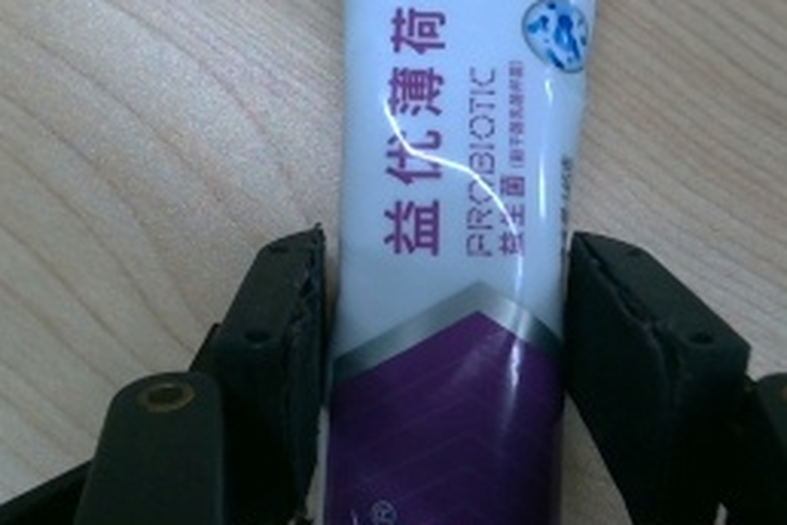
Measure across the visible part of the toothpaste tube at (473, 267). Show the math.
True size ≈ 2.7 cm
Edges: (344, 264), (560, 269)
Size in the image = √((560 − 344)² + (269 − 264)²) = 216 px
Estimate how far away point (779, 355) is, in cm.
11.0
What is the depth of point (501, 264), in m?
0.084
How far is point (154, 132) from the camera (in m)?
0.114
